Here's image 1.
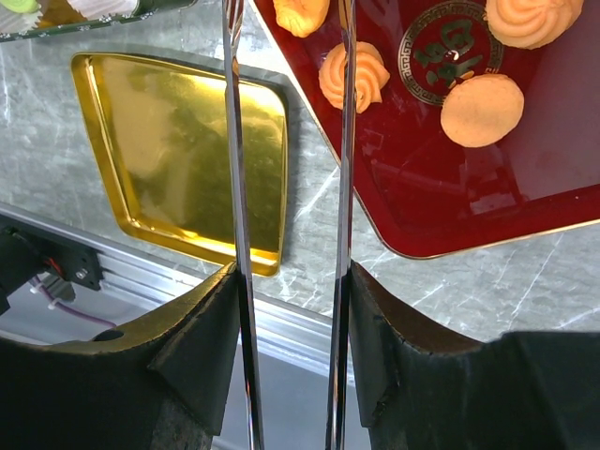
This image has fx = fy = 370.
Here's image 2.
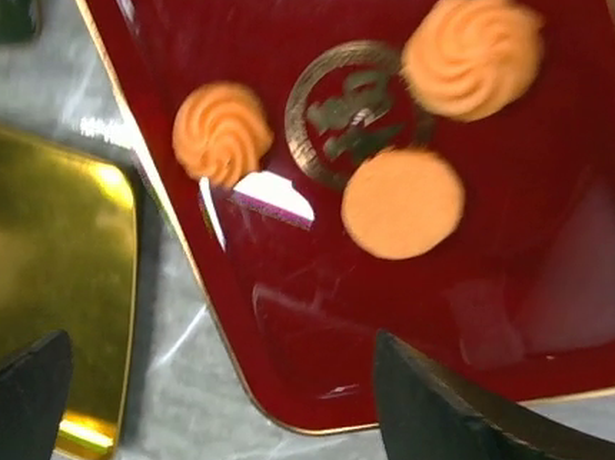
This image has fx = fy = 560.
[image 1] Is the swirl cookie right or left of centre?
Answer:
right
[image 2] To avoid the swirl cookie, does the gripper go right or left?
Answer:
left
